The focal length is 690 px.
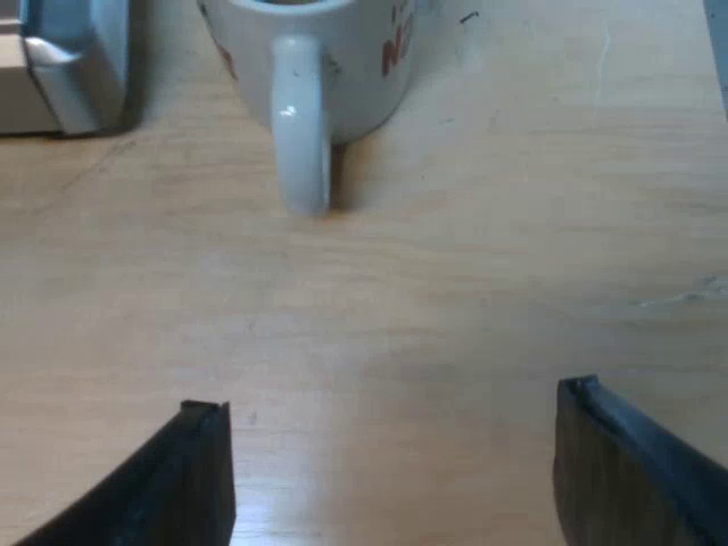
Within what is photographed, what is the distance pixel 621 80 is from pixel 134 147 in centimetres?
21.7

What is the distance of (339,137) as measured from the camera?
0.294 metres

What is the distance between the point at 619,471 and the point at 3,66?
0.838 feet

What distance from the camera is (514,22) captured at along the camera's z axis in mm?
319

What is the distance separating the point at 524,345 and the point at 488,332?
15mm

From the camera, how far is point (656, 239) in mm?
296

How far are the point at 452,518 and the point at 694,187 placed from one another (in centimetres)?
17.3

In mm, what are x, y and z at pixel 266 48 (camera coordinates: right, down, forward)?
(-36, -79, 232)

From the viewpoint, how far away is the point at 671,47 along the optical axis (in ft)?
1.041

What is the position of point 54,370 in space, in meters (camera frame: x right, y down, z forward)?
(-0.129, 0.034, 0.282)

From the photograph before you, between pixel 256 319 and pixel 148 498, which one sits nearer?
pixel 148 498

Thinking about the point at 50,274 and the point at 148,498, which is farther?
the point at 50,274

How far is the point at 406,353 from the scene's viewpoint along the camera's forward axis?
0.931 feet

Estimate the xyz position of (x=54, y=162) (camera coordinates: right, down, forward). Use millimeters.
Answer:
(-138, -53, 302)

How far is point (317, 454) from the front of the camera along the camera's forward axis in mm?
274

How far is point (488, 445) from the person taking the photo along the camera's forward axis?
0.903 ft

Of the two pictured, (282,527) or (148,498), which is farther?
(282,527)

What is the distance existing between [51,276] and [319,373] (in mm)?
118

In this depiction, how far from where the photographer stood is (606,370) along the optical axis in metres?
0.282

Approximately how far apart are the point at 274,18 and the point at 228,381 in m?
0.140

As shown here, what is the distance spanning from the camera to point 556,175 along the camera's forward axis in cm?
30.2
